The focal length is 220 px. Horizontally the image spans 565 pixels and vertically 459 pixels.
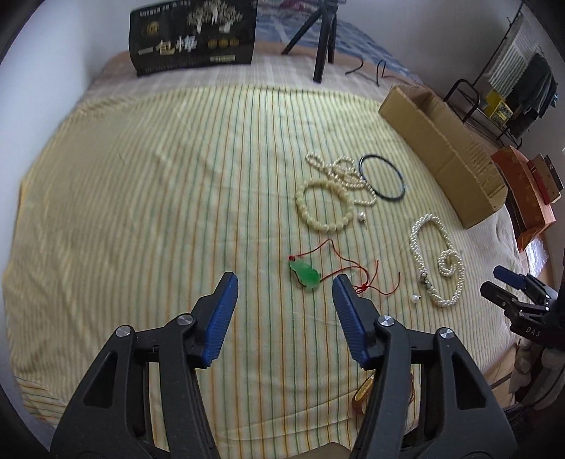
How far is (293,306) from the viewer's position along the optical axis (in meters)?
0.168

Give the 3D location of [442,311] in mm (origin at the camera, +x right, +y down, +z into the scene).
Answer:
(185, 103, 187)

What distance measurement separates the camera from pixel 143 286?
148mm

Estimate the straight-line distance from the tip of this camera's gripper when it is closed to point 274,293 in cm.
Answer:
4.6

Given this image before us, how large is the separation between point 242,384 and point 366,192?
8.88 inches

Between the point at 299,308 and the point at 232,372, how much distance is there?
3.03 inches

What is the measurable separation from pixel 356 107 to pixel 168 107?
0.289 meters

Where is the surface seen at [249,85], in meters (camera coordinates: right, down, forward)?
(-0.052, -0.213, 0.287)

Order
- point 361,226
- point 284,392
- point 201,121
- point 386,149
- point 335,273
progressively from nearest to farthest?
point 284,392 < point 335,273 < point 361,226 < point 201,121 < point 386,149

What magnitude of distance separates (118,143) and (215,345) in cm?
26.0

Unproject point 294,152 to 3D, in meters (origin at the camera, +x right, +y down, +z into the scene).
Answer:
(0.012, -0.080, 0.239)

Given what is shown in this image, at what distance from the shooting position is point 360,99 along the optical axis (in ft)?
1.045

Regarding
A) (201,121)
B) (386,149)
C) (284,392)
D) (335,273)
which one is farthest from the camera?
(386,149)

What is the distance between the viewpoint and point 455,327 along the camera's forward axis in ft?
0.588

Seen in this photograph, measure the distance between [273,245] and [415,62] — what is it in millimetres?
2130

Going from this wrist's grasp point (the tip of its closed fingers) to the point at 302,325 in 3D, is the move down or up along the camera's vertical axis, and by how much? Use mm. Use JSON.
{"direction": "down", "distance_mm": 48}

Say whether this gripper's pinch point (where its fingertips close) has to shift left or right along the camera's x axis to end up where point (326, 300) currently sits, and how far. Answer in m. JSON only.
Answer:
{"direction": "right", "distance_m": 0.037}

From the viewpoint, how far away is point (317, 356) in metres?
0.153

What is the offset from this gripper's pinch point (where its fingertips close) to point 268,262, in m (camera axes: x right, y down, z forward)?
(-0.012, -0.002, 0.049)

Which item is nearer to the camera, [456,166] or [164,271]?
[164,271]

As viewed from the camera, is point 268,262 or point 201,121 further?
point 201,121

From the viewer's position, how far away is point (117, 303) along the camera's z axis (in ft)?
0.445

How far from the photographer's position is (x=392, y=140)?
0.290m

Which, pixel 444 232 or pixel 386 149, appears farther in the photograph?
pixel 386 149

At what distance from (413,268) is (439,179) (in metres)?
0.163

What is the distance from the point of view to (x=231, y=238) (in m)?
0.182

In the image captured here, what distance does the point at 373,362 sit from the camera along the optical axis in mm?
62
